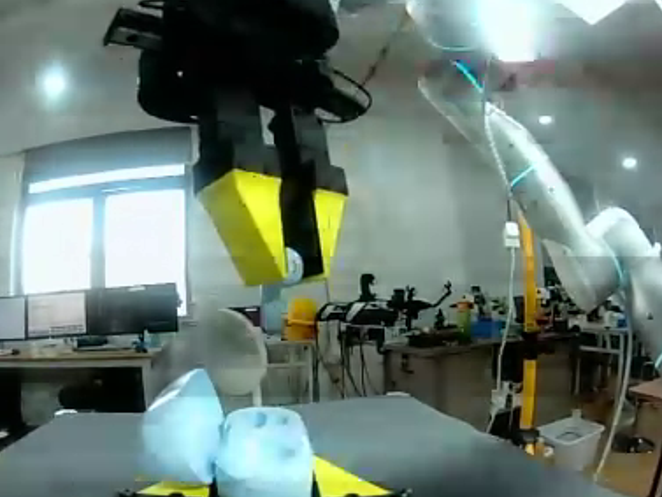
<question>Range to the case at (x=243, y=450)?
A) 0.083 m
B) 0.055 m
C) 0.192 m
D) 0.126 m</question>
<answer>A</answer>
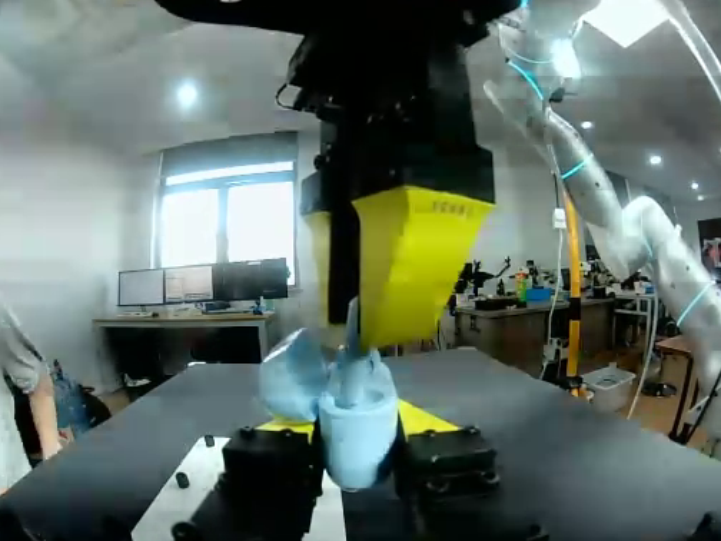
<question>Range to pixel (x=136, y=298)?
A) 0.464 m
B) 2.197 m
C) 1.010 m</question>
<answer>B</answer>
